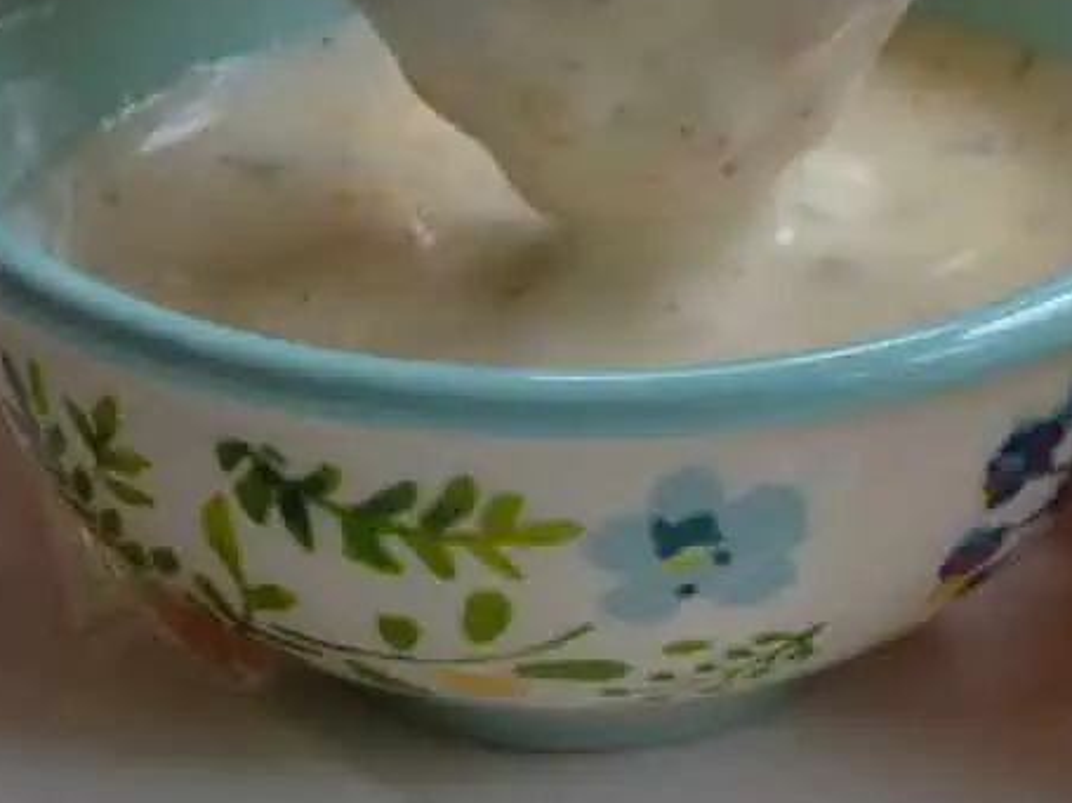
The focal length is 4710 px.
For this image, determine the depth of the bowl base.
1) 0.328 meters
2) 0.656 meters
3) 0.464 meters
-> 1
